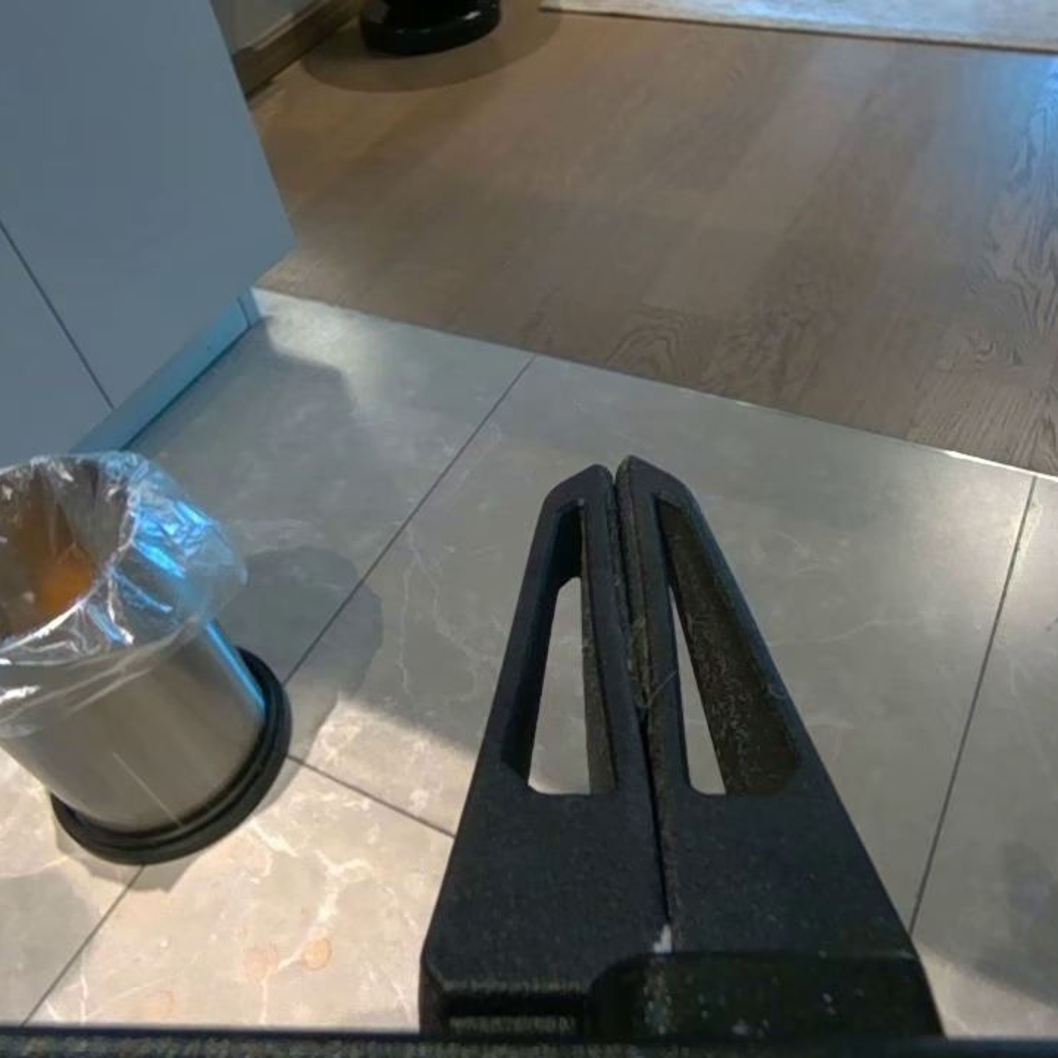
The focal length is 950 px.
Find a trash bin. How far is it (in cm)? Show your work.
Pixel: (155, 758)
Edge pixels: (16, 759), (193, 504)
Size in pixels = sqrt((193 - 16)^2 + (759 - 504)^2) = 310 px
Physical size: about 22.5 cm
Distance from the camera = focal length * physical size / size in pixels = 950 * 22.5 / 310 = 69.0 cm
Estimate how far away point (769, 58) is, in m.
1.601
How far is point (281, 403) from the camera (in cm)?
117.8
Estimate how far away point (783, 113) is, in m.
1.482
